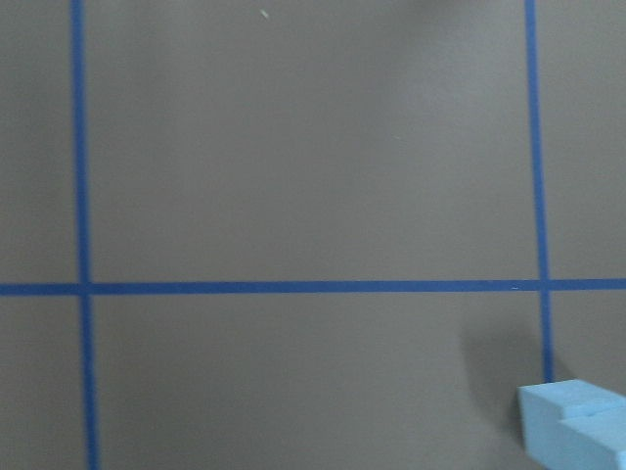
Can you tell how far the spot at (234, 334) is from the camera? 38.4cm
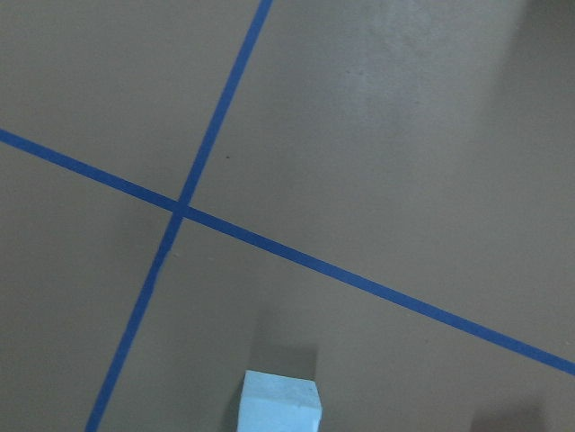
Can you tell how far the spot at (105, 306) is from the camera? 35.4cm
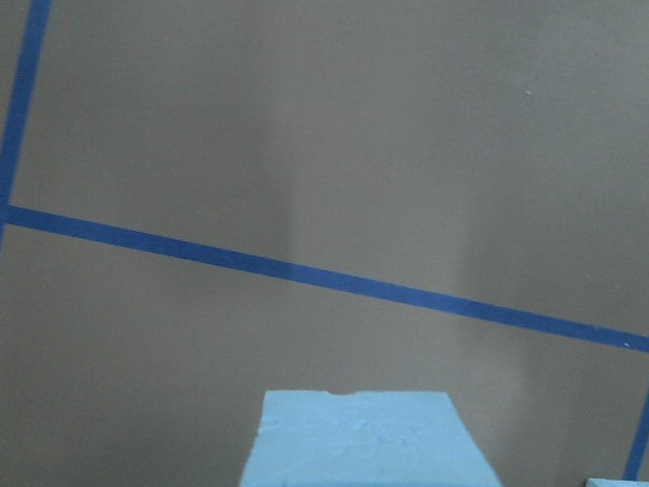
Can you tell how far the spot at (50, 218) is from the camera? 26.4cm
